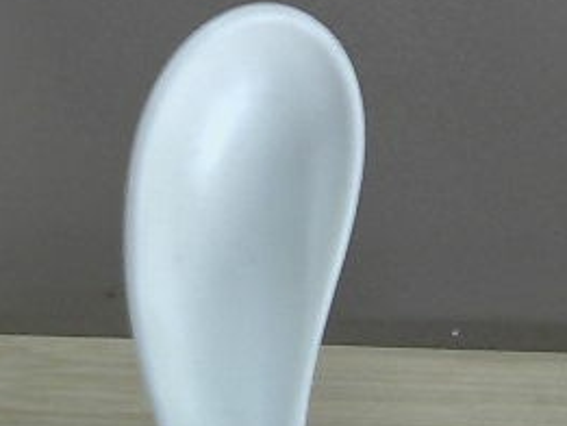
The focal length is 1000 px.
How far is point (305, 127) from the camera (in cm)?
16.1
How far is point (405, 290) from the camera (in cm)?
30.7
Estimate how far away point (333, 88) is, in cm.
16.6
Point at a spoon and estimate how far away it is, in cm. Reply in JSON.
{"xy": [244, 185], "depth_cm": 15.5}
